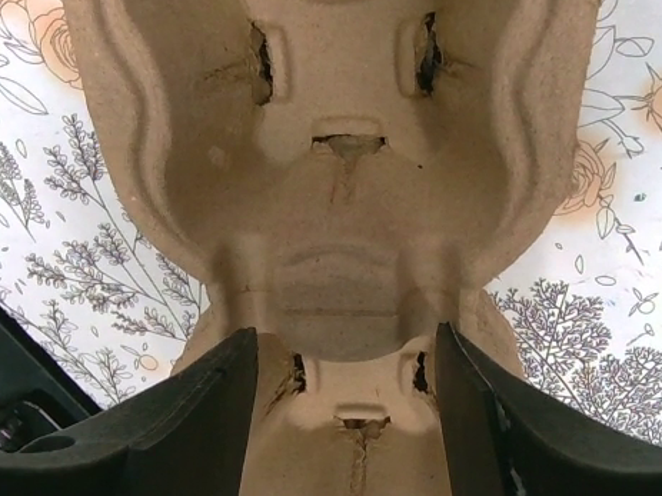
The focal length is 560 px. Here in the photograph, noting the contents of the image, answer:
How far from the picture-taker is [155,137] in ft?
0.427

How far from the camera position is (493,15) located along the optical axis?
11.6 centimetres

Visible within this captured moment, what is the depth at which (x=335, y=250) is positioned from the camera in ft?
0.459

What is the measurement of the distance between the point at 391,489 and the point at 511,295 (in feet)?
0.278

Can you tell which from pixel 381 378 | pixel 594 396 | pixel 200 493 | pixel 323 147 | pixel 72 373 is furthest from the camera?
pixel 72 373

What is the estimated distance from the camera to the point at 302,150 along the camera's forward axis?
16.6 centimetres

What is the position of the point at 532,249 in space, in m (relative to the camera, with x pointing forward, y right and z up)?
(0.202, 0.073, -0.001)

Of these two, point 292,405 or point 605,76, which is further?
point 292,405

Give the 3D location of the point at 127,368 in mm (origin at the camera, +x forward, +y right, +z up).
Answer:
(267, -96, -57)

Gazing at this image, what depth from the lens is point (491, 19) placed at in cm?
11.7

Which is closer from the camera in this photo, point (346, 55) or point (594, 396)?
point (346, 55)

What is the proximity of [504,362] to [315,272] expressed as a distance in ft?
0.189

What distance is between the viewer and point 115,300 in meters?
0.248

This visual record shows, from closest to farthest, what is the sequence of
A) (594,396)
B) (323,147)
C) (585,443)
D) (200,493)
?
(585,443) < (200,493) < (323,147) < (594,396)

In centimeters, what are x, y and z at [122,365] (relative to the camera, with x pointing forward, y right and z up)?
(26.7, -9.9, -5.6)

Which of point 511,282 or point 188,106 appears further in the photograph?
point 511,282

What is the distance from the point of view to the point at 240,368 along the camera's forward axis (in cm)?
12.5

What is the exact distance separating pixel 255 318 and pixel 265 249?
0.021 meters

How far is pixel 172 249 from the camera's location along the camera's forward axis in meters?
0.141

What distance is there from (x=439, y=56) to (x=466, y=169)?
31mm

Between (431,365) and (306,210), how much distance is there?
0.079 meters

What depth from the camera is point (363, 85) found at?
0.156 meters

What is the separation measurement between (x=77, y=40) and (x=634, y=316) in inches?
7.96
